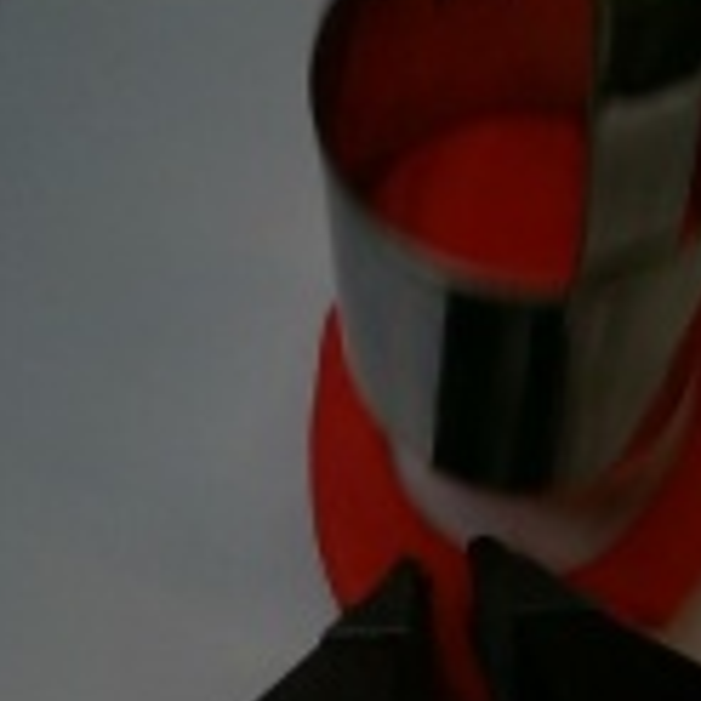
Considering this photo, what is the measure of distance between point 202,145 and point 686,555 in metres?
0.119

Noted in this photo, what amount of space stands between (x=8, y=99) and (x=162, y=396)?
0.236ft

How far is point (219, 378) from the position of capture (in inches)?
6.70

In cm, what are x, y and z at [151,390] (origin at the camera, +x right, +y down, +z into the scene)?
(-3.7, 0.6, 17.1)

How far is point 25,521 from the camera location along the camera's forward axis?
16.3 centimetres

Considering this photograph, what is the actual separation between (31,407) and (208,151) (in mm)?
54

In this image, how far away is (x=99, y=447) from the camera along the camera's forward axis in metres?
0.167

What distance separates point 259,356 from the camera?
0.171 metres

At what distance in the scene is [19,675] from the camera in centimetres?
15.1

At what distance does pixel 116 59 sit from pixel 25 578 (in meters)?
0.093

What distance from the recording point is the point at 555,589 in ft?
0.392

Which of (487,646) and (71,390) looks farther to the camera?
(71,390)

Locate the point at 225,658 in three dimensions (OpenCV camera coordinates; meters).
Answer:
(-0.021, 0.038, 0.147)

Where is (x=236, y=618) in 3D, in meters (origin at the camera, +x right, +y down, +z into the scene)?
(-0.019, 0.034, 0.150)

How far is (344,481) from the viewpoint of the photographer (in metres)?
0.141

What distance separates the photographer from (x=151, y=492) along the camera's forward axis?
0.162 metres

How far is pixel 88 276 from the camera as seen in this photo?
0.602 feet

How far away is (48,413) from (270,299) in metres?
0.044

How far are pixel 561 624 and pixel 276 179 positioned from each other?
3.98 inches

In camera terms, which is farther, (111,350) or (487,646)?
(111,350)
